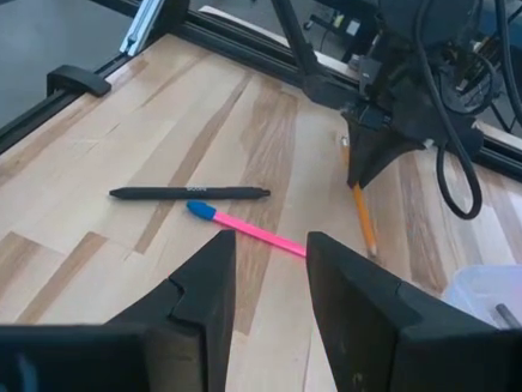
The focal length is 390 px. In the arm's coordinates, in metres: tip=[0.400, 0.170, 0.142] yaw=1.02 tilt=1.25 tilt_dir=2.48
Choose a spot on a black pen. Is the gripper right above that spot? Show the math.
Black pen: pixel (189, 194)
Where the gripper would land: below the image
Gap right in the image ≈ -0.002 m
Gap up in the image ≈ 0.176 m
Image right, in the arm's axes = (cos(yaw), sin(yaw)) = (cos(1.02), sin(1.02)) = (0.523, 0.852)
Image up, in the arm's axes = (-sin(yaw), cos(yaw)) = (-0.852, 0.523)
Move = gap right * image right + gap up * image up = -0.002 * (0.523, 0.852) + 0.176 * (-0.852, 0.523) = (-0.151, 0.090) m
Goal = tip + move = (0.400, 0.170) + (-0.151, 0.090) = (0.249, 0.260) m
Length of the move = sqrt((-0.151)^2 + 0.090^2) = 0.176 m
Lined up (within 0.02 m)? 0.176 >= 0.02, so no
